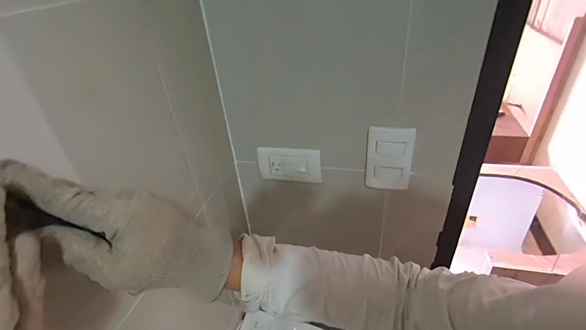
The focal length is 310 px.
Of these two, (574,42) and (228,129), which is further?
(574,42)

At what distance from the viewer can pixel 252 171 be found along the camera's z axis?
1.973ft

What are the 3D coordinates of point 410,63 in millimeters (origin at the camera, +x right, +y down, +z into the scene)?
(168, -145, 446)

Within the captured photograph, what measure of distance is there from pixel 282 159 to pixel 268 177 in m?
0.055

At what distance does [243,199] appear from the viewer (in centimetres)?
64.5

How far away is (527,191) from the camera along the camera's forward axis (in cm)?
134.8

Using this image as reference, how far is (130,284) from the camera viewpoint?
0.814 ft

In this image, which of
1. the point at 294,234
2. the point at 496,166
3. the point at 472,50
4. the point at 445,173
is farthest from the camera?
the point at 496,166

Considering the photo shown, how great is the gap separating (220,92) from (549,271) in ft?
3.681

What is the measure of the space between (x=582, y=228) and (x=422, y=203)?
3.372 ft

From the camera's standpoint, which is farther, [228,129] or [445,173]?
[228,129]

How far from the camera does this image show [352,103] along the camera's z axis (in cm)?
46.4

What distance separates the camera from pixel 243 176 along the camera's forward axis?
2.004ft

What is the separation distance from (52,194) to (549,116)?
64.22 inches

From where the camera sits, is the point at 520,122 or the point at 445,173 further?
the point at 520,122

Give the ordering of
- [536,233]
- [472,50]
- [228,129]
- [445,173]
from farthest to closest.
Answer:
[536,233], [228,129], [445,173], [472,50]

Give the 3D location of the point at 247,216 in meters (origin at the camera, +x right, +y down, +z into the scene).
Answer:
(-0.098, 0.111, 0.675)

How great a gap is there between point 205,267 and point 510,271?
1.090 m

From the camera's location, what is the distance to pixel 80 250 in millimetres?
228

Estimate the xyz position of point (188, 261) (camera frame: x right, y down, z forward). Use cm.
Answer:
(-9.2, 8.5, 27.5)

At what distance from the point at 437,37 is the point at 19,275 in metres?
0.414

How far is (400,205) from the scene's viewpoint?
571 millimetres

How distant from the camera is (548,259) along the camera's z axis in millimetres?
995
